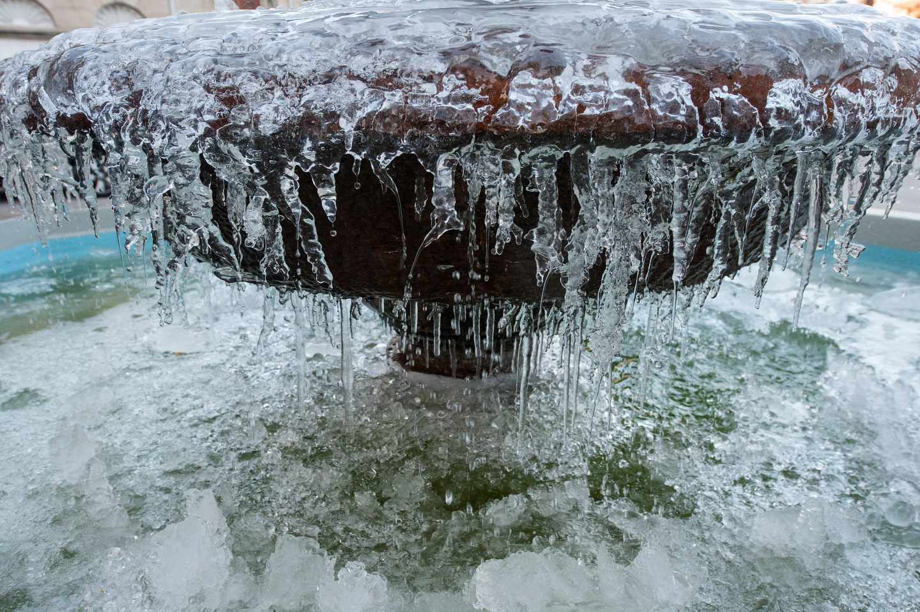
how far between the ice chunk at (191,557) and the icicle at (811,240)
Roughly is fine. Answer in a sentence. They're about 101 centimetres apart.
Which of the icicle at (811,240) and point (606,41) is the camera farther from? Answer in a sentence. My answer is the icicle at (811,240).
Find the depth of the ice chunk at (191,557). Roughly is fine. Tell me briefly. Approximately 113 centimetres.
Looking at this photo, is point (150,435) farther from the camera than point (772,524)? yes
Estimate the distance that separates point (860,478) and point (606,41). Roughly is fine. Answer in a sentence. That's roughly 95 centimetres.
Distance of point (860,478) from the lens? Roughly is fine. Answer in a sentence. Point (860,478) sits about 140 centimetres away.
